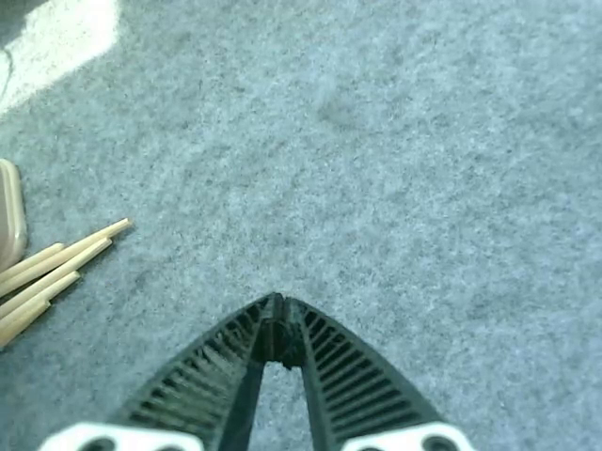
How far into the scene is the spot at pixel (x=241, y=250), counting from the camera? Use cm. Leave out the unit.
18.2
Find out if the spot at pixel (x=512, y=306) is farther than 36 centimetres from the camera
no
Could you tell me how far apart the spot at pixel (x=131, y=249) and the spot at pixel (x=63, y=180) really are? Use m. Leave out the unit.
0.063
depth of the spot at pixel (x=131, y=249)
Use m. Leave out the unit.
0.196
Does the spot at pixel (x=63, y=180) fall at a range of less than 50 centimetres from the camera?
yes
